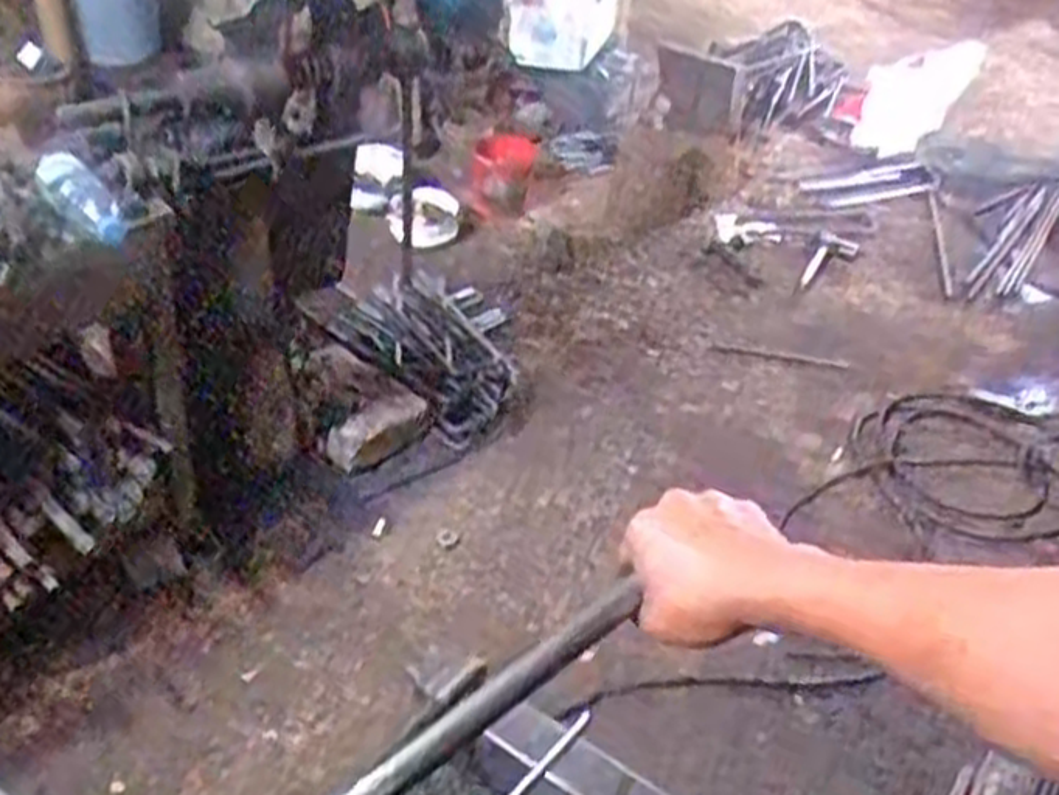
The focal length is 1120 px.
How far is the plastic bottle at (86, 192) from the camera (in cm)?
148.9
